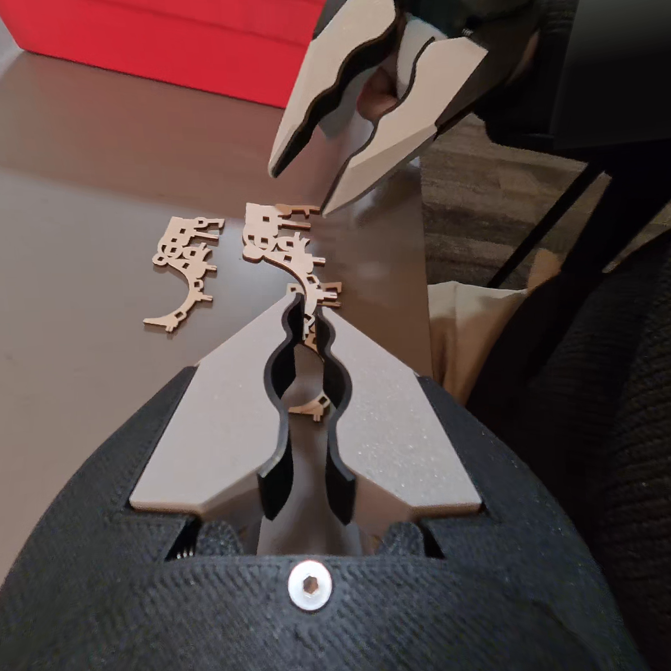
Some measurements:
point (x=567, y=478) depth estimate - 7.7 in
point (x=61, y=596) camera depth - 2.0 in
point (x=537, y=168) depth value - 63.6 in
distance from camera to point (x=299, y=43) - 10.2 in
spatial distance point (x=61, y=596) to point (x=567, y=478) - 8.7 in
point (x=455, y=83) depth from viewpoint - 6.8 in
